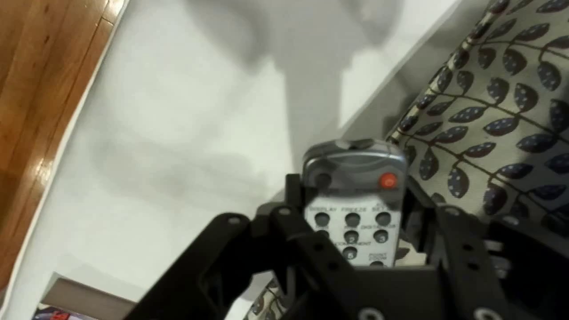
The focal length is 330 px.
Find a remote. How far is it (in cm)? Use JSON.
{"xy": [354, 170], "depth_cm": 14.1}
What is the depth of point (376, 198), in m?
0.14
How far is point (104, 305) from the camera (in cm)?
35.7
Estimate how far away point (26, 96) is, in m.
0.84
